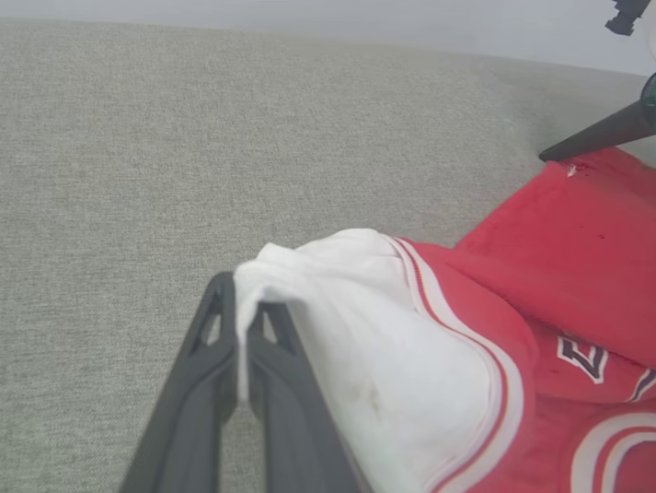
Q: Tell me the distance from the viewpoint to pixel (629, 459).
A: The picture puts pixel (629, 459) at a depth of 21.4 cm.
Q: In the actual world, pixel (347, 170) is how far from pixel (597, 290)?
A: Measured in 3D, the distance from pixel (347, 170) to pixel (597, 290) is 15.8 cm.
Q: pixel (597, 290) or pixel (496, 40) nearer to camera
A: Out of pixel (597, 290) and pixel (496, 40), closest to the camera is pixel (597, 290).
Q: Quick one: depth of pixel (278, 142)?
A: The z-distance from the camera to pixel (278, 142) is 29.7 cm.
